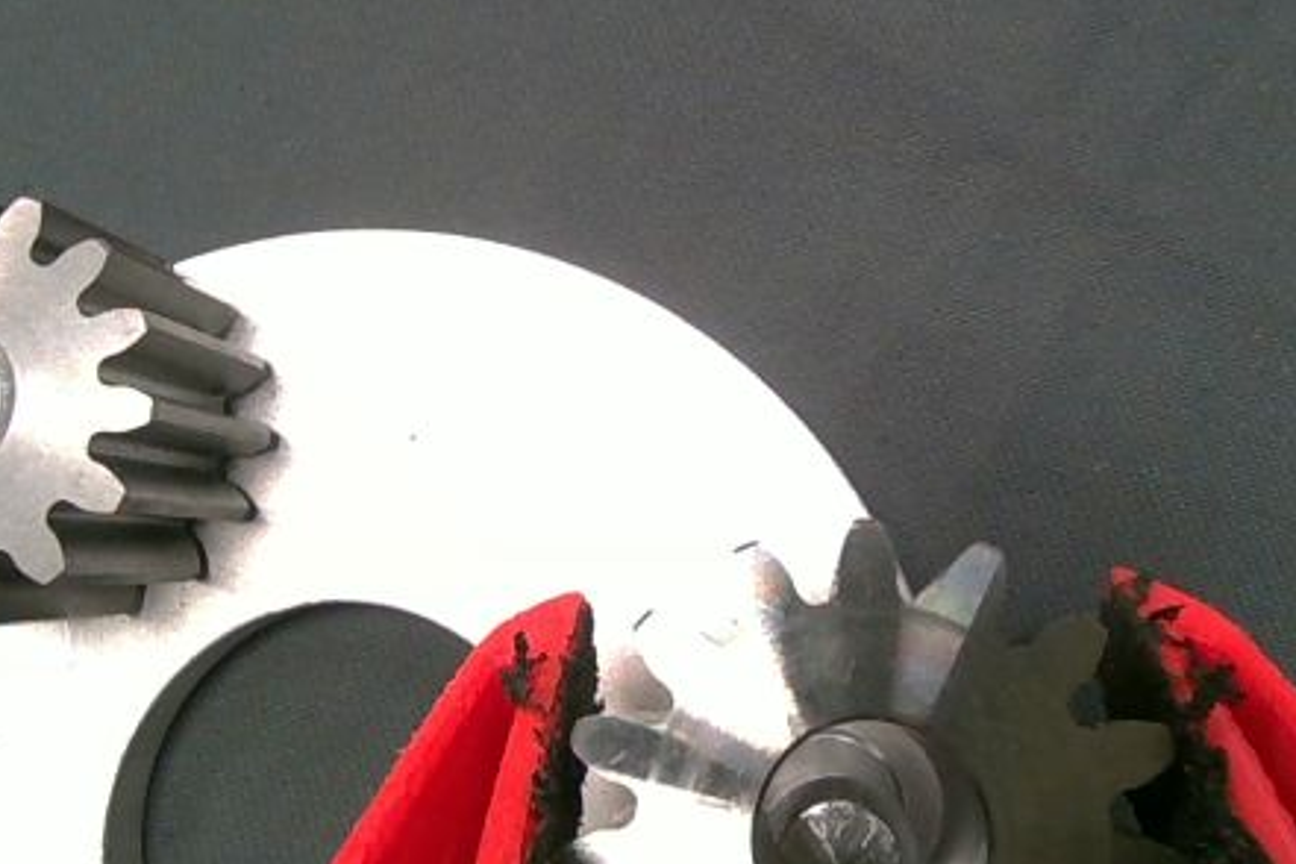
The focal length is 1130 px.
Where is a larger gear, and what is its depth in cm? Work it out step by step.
Location: (16, 386)
Endpoints: (35, 201), (35, 583)
Span in pixels = 583 − 201 = 382 px
True span ≈ 3.7 cm
Depth = focal length × true span ÷ span in pixels = 1130 × 3.7 ÷ 382 = 10.9 cm
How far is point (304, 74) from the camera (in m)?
0.15
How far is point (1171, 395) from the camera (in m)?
0.14
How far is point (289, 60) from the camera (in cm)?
15.1
